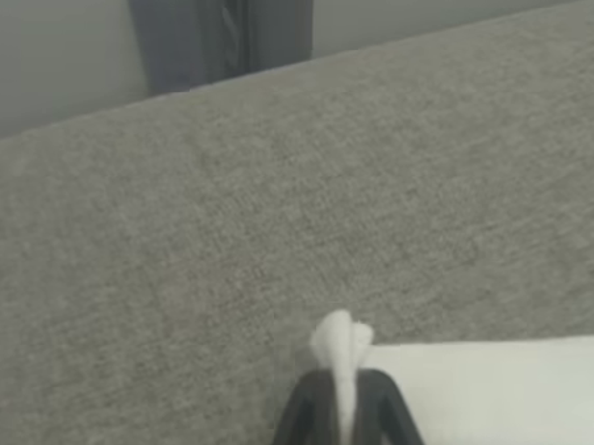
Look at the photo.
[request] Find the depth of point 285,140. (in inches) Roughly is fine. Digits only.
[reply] 6
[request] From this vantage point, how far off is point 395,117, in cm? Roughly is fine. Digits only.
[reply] 15
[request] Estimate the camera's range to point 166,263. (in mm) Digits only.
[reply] 122
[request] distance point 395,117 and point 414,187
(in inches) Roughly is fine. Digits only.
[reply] 1
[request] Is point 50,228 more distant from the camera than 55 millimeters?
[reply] yes
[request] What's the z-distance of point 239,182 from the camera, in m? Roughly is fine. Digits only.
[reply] 0.14
